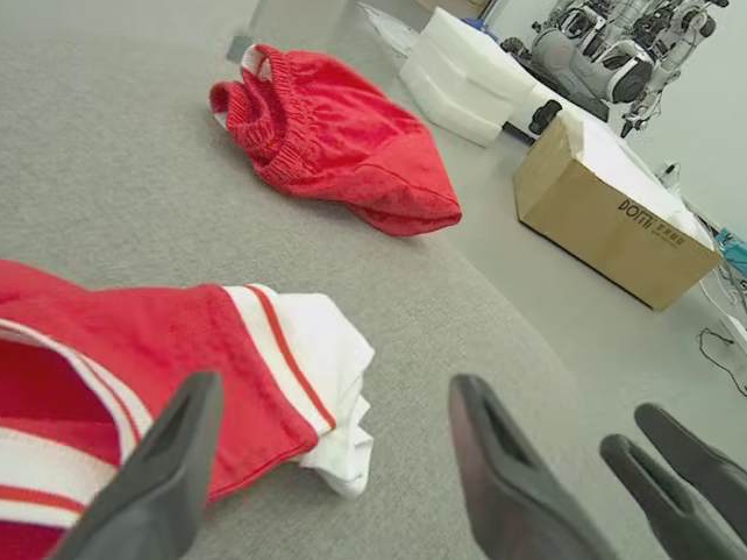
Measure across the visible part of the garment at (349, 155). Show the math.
Real size ≈ 18.2 cm
Opposite edges: (242, 75), (443, 226)
Apparent size = √((443 − 242)² + (226 − 75)²) = 251 px
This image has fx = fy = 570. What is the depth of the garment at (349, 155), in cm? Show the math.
Depth = focal length × real size / apparent size = 570 × 18.2 / 251 = 41.3 cm
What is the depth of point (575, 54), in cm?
238.3
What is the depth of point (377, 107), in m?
0.452
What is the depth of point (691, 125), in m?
3.161
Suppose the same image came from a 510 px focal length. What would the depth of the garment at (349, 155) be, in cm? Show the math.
Depth = focal length × real size / apparent size = 510 × 18.2 / 251 = 37.0 cm
